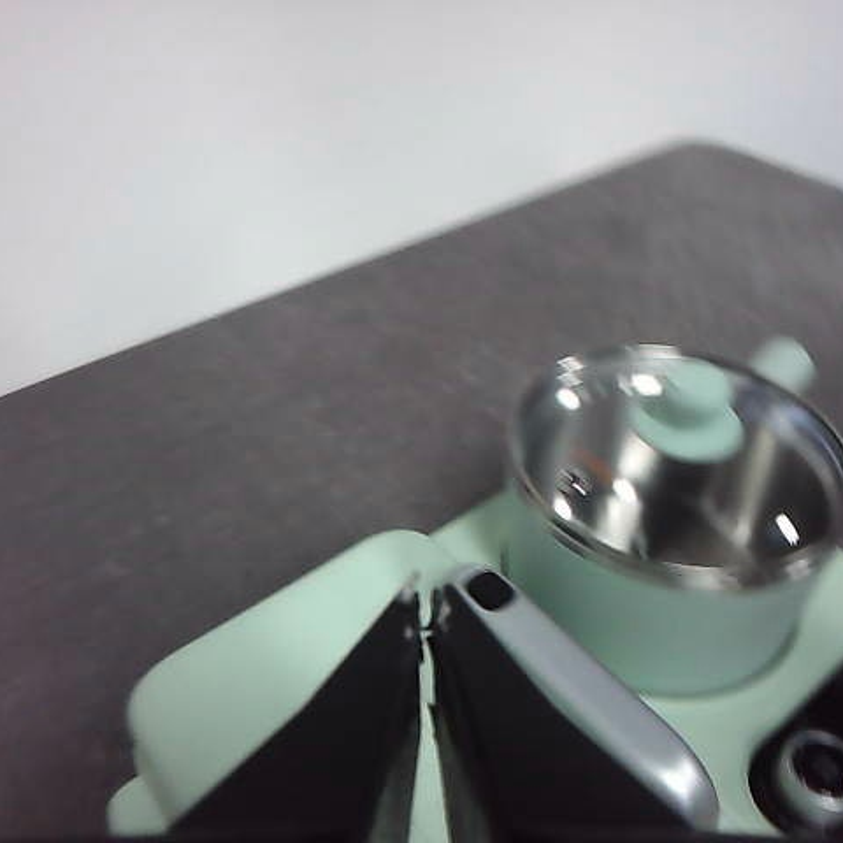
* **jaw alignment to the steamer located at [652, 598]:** right by 9.5 centimeters / down by 11.6 centimeters
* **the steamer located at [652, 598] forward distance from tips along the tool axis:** 17.5 centimeters
